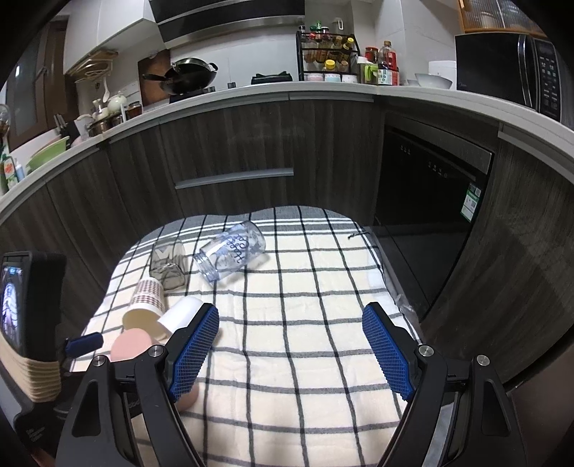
**Order the surface at <197, 336> and the surface at <227, 142> by distance to the camera: which is closest?**
the surface at <197, 336>

**camera to the surface at <153, 145> distance pls
I need it in mm.**
approximately 836 millimeters

**What's the length of the vector from the surface at <477, 236> to the surface at <327, 392> in mm?**
approximately 464 millimeters

